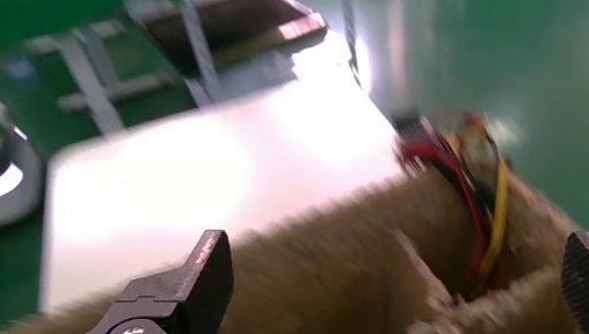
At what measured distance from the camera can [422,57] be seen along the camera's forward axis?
8.306ft

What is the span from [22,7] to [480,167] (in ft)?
3.82

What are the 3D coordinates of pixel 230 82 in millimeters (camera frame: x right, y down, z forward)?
(-197, -264, 1688)

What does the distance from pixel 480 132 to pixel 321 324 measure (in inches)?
7.49

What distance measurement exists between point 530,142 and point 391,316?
172.7cm

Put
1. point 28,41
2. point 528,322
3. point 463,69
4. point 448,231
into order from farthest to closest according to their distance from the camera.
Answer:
point 463,69, point 28,41, point 448,231, point 528,322

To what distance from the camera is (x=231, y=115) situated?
3.373 feet

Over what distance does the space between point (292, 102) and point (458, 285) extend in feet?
2.26

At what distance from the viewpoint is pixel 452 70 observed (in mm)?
2399

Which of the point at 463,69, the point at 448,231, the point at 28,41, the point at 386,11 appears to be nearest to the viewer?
the point at 448,231

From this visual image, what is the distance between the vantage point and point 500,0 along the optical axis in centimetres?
292.6

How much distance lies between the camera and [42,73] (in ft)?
9.74

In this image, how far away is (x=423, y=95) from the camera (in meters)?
2.26

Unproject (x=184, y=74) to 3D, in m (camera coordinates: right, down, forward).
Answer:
(-0.349, -0.296, 1.748)

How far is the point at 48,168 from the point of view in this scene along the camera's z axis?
221.6 centimetres

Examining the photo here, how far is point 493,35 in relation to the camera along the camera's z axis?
102.38 inches

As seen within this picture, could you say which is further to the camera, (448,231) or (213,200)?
(213,200)

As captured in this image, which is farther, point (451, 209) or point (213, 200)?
point (213, 200)

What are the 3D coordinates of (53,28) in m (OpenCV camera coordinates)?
(-0.536, -0.309, 1.255)

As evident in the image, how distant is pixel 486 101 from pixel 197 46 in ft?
4.18

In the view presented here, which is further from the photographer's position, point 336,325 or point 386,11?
point 386,11

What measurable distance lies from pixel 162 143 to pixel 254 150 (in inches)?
7.25

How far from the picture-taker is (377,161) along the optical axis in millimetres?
845
